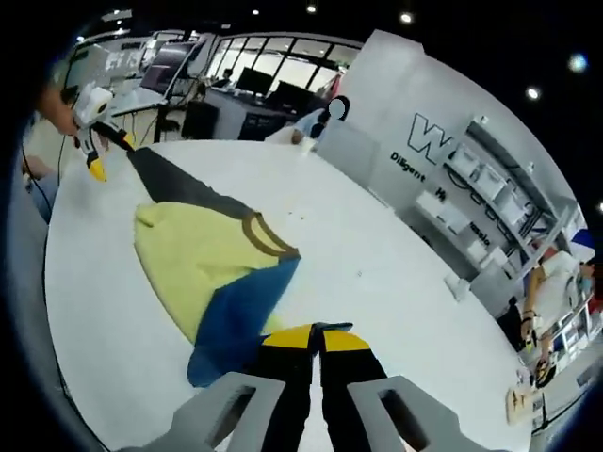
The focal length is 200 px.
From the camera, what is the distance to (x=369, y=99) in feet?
6.894

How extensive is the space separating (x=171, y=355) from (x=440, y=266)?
3.108 ft

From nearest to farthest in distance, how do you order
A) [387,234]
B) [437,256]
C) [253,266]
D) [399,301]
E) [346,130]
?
1. [253,266]
2. [399,301]
3. [387,234]
4. [437,256]
5. [346,130]

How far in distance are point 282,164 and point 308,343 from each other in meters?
0.728

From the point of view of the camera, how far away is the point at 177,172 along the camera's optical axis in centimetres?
40.7

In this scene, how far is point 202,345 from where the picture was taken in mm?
186

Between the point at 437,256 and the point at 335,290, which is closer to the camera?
the point at 335,290

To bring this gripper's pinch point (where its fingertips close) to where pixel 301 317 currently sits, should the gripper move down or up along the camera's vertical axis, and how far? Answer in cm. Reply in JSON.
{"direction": "down", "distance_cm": 7.7}

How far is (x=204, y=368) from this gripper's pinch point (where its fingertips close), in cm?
15.8

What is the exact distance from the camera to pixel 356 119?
7.537ft

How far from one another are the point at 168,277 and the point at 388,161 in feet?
8.567

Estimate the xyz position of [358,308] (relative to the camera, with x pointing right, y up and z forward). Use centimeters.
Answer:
(9.2, -14.6, 36.9)

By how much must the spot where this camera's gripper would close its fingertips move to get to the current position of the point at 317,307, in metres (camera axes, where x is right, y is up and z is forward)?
(-0.003, -0.070, 0.200)

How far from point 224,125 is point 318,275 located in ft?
7.683

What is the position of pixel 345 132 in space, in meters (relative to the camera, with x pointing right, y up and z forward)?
(0.210, 0.651, 1.134)

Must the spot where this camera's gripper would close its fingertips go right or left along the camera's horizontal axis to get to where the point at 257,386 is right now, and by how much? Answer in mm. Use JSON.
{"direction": "left", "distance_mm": 30}

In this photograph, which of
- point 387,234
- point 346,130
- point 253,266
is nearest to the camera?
point 253,266

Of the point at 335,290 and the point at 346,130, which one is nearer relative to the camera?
the point at 335,290

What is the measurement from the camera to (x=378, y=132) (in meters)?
2.250

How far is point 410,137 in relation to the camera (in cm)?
207.9

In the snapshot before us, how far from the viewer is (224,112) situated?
189.7 centimetres

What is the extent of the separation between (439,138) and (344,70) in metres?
2.122

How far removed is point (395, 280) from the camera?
50.4 centimetres

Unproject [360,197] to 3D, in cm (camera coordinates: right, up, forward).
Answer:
(21.2, 16.6, 85.1)

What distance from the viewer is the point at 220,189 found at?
44.0 centimetres

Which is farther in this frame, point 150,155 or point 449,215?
point 449,215

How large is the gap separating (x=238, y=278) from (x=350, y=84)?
286.7 centimetres
